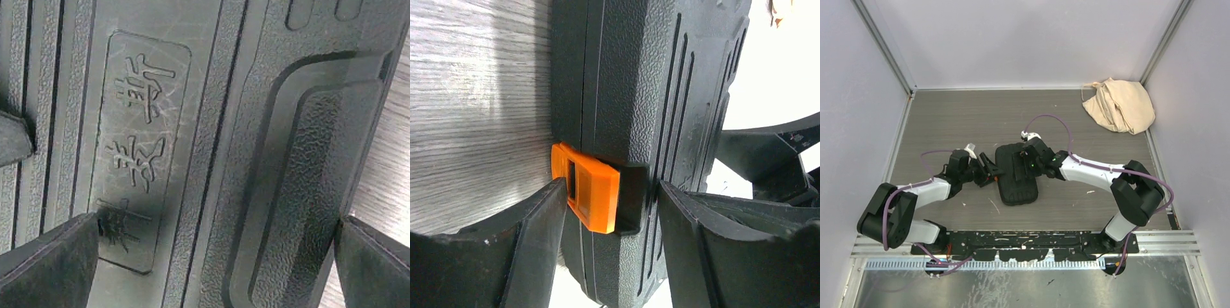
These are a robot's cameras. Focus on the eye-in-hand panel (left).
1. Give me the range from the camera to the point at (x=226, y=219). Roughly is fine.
13 cm
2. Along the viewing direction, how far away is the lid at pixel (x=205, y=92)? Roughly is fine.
13 cm
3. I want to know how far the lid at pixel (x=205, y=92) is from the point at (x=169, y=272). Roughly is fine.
6 cm
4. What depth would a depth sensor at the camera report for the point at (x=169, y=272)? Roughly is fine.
14 cm
